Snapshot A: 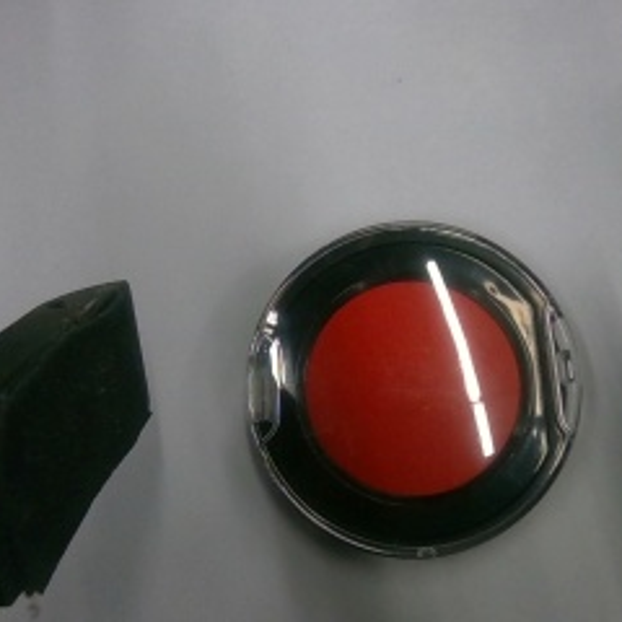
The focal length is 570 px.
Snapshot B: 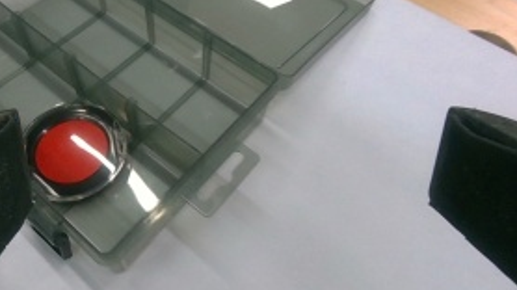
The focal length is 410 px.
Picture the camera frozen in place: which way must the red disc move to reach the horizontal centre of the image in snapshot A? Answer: Left
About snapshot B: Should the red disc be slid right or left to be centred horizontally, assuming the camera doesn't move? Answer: Right
